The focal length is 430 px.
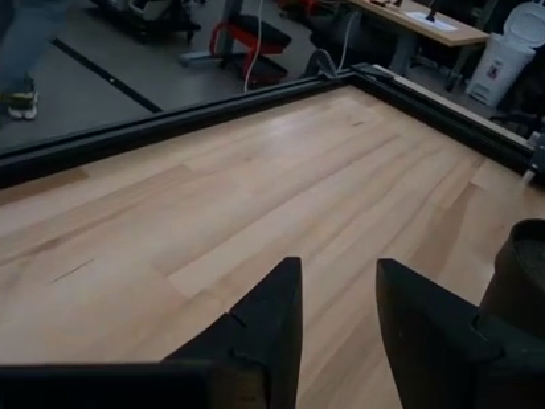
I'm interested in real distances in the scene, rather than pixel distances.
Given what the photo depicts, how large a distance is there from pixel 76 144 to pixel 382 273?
319 mm

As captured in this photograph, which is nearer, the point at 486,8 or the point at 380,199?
the point at 380,199

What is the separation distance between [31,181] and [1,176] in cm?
2.0

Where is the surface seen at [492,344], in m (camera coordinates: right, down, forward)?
(0.032, 0.021, 0.060)

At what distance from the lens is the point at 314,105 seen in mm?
603

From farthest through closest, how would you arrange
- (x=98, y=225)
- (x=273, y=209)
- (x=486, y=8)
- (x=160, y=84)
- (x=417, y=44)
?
(x=486, y=8), (x=160, y=84), (x=417, y=44), (x=273, y=209), (x=98, y=225)

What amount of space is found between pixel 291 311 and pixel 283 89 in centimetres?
52.8

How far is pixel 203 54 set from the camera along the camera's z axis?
3.19m

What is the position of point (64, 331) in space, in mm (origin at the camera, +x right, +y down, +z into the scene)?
(-113, 69, 240)

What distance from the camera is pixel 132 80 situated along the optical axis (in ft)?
8.90

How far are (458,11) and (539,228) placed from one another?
366.3cm

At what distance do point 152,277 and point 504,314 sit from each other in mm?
224

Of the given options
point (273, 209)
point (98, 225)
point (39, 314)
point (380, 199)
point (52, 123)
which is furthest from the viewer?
point (52, 123)

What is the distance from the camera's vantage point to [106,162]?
14.63 inches

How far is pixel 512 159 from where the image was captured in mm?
608

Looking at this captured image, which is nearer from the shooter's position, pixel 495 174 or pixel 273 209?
pixel 273 209

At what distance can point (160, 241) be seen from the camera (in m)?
0.31

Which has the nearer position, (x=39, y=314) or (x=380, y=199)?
(x=39, y=314)

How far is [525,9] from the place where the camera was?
310.2cm

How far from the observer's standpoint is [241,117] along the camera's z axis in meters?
0.51

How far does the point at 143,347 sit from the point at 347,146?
1.175 feet

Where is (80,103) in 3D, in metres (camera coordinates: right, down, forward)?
(-1.014, -0.532, 2.335)

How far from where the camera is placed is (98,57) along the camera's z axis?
2853 millimetres
